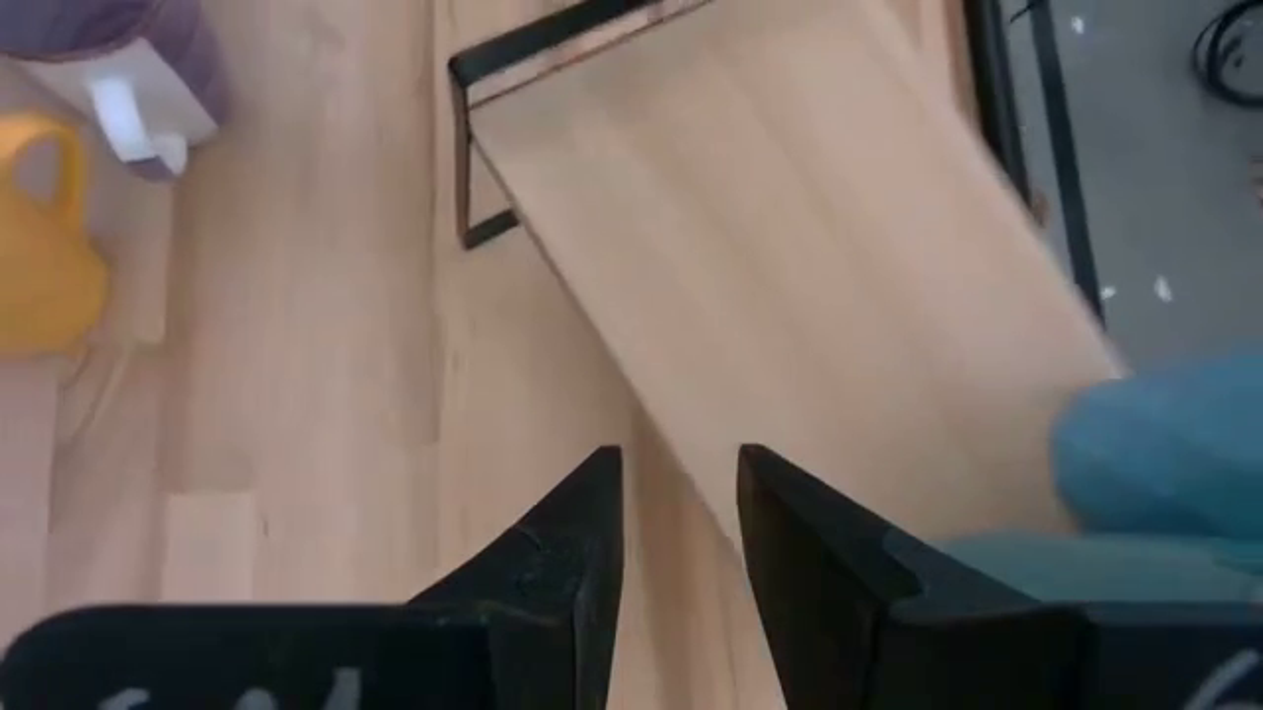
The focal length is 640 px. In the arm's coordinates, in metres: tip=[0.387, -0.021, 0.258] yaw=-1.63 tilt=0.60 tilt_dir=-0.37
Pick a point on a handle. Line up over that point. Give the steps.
Handle: at (139, 146)
Where the gripper would land: (551, 485)
Gap right in the image ~ -0.193 m
Gap up in the image ~ 0.145 m
Image right, in the arm's axes = (cos(yaw), sin(yaw)) = (cos(-1.63), sin(-1.63)) = (-0.059, -0.998)
Image up, in the arm's axes = (-sin(yaw), cos(yaw)) = (0.998, -0.059)
Move = gap right * image right + gap up * image up = -0.193 * (-0.059, -0.998) + 0.145 * (0.998, -0.059) = (0.156, 0.184) m
Target = tip + move = (0.387, -0.021) + (0.156, 0.184) = (0.543, 0.163) m
Length of the move = sqrt(0.156**2 + 0.184**2) = 0.241 m
Lined up already (within 0.02 m)? 0.241 >= 0.02, so no
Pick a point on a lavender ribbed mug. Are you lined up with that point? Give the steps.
Lavender ribbed mug: at (121, 52)
Where the gripper would land: (551, 485)
Gap right in the image ~ -0.192 m
Gap up in the image ~ 0.175 m
Image right, in the arm's axes = (cos(yaw), sin(yaw)) = (cos(-1.63), sin(-1.63)) = (-0.059, -0.998)
Image up, in the arm's axes = (-sin(yaw), cos(yaw)) = (0.998, -0.059)
Move = gap right * image right + gap up * image up = -0.192 * (-0.059, -0.998) + 0.175 * (0.998, -0.059) = (0.186, 0.181) m
Target = tip + move = (0.387, -0.021) + (0.186, 0.181) = (0.573, 0.160) m
Length of the move = sqrt(0.186**2 + 0.181**2) = 0.260 m
Lined up (within 0.02 m)? 0.260 >= 0.02, so no
